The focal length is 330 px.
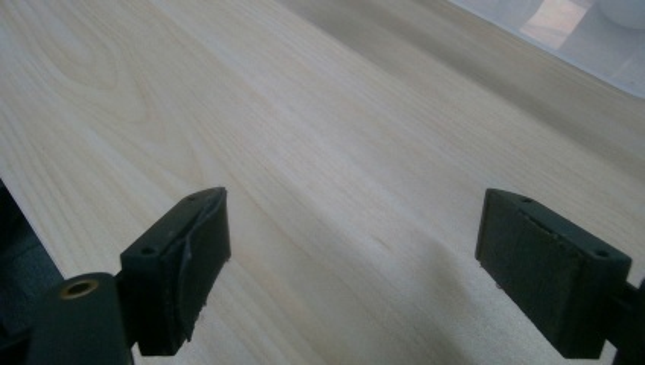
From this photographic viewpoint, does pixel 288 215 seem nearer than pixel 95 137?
Yes

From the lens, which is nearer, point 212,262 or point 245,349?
point 212,262

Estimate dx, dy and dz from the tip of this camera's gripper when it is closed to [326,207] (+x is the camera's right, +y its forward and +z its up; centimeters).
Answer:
(-0.7, 1.8, -0.3)

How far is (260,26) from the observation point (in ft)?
0.568

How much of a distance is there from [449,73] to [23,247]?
272mm

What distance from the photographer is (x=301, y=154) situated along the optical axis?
0.462ft

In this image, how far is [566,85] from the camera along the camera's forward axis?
5.72 inches

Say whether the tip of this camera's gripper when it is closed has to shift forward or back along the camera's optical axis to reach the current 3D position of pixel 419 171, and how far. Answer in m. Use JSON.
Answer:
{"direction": "forward", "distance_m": 0.022}

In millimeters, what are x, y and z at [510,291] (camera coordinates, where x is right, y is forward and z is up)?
(47, 82, -27)

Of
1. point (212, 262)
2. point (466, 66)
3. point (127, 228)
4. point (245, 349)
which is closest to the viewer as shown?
point (212, 262)

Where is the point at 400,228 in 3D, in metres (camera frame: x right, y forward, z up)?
(0.030, 0.125, -0.018)

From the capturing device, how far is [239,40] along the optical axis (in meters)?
0.170

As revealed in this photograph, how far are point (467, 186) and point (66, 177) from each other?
0.171 metres

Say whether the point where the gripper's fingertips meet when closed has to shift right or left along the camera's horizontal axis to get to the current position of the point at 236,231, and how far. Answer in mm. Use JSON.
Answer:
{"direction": "left", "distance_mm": 42}

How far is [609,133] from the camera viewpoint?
0.442 ft

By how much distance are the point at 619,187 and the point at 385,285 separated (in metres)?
0.098

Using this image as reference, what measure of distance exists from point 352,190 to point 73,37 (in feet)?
0.580

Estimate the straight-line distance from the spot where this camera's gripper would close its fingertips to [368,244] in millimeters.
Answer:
22

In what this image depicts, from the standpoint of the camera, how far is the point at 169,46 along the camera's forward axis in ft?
0.565

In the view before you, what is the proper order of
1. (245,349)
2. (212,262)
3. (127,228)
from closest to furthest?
(212,262)
(245,349)
(127,228)

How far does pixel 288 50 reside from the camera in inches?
6.49

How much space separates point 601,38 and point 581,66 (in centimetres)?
2.0

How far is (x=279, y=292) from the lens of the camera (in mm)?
119

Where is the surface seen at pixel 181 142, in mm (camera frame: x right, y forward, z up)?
(-63, 147, 18)

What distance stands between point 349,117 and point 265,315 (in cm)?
8.7

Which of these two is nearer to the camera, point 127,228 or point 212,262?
point 212,262

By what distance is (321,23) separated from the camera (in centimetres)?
17.1
